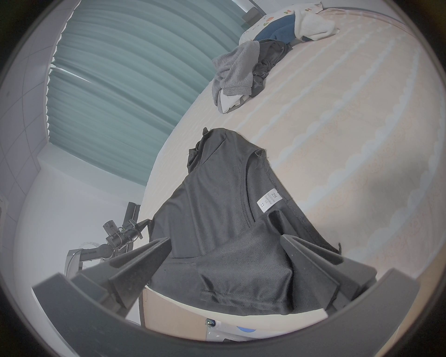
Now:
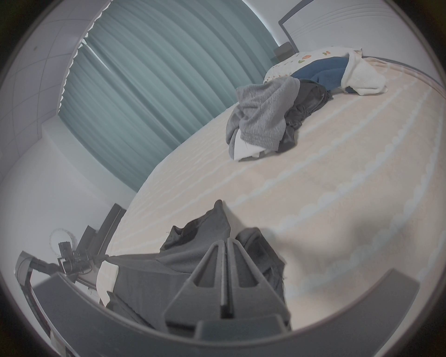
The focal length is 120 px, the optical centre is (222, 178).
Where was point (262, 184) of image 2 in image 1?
[245, 118]
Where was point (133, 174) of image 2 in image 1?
[138, 170]
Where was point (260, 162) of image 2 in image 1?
[241, 107]
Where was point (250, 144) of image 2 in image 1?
[231, 96]
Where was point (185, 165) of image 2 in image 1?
[185, 137]
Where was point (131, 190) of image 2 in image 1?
[140, 185]
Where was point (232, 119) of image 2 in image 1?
[214, 84]
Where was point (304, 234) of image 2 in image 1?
[273, 130]
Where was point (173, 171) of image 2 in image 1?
[176, 147]
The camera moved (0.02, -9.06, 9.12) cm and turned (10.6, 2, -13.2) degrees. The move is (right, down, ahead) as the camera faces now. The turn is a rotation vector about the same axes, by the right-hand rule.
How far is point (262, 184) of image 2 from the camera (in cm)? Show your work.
Match in image 1: (245, 118)
Lens distortion: too large to triangulate
Depth ≈ 20.8 cm
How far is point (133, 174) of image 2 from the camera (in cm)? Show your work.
Match in image 1: (138, 170)
Lens distortion: too large to triangulate
Depth ≈ 188.6 cm
